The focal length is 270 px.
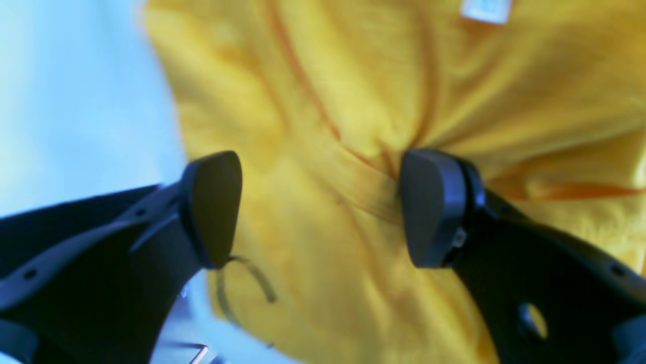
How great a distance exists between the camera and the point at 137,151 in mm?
220

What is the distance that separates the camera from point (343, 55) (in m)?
0.12

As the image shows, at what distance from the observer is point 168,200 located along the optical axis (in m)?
0.08

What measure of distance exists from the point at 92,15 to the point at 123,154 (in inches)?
4.27

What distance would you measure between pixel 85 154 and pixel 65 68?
75mm

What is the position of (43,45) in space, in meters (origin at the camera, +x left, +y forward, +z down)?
(0.237, 0.222, -0.116)

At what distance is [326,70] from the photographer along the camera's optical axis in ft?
0.41

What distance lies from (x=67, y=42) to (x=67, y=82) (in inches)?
1.30

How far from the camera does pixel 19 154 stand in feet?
0.78

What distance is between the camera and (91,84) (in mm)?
229

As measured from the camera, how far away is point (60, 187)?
249 mm

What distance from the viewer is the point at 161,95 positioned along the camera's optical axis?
0.20m

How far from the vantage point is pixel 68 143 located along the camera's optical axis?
241 millimetres

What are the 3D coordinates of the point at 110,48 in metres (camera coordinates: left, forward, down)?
(0.171, 0.212, -0.107)

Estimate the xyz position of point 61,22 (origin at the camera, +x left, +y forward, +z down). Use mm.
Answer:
(221, 221, -134)

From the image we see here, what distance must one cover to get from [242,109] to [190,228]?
0.274ft
